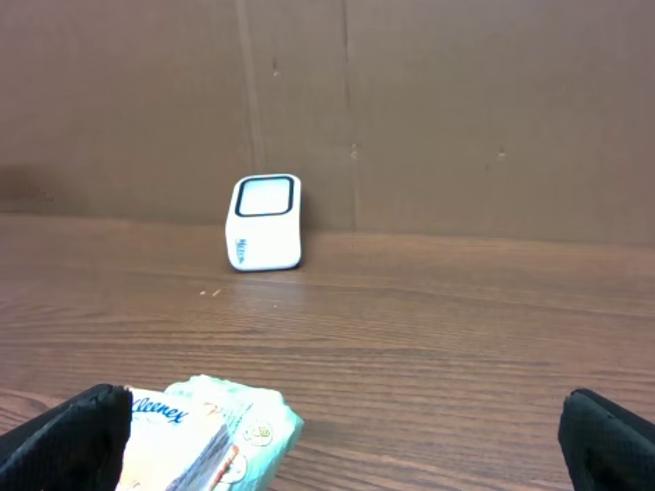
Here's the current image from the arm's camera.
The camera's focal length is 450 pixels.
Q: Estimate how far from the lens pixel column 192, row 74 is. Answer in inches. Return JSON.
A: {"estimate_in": 25.2}
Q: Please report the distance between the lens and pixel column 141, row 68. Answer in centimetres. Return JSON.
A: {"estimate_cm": 66.1}
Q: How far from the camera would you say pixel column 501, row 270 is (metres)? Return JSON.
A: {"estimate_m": 0.519}
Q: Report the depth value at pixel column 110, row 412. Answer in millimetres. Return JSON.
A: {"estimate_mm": 91}
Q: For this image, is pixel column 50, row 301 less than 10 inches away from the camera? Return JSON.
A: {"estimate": false}
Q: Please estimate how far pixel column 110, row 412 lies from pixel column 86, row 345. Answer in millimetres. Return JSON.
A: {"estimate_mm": 408}
